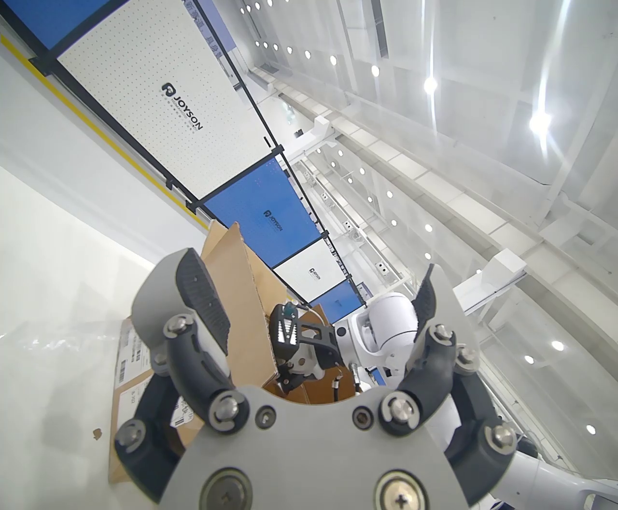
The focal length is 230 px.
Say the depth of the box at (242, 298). approximately 263mm
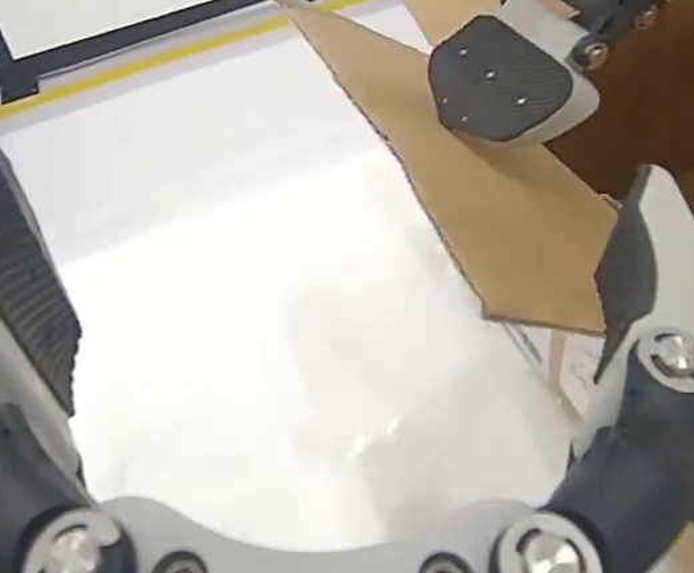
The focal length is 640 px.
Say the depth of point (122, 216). approximately 1637mm
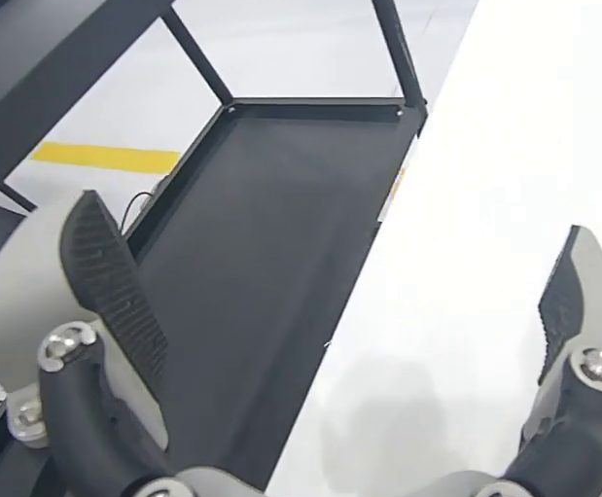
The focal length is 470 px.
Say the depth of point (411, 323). approximately 196mm
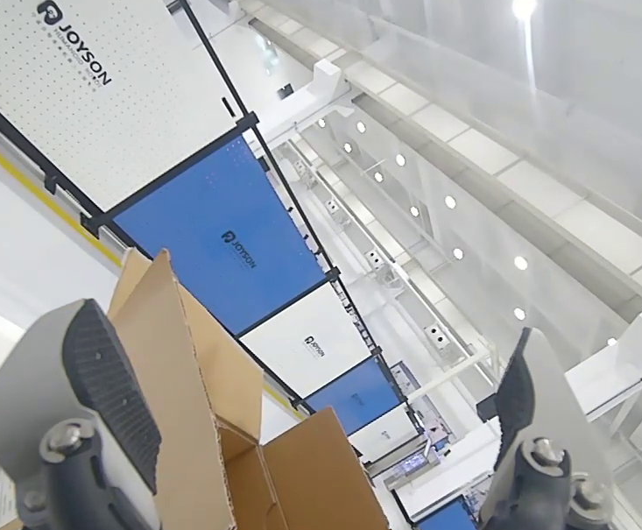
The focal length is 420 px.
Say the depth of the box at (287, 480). approximately 525mm
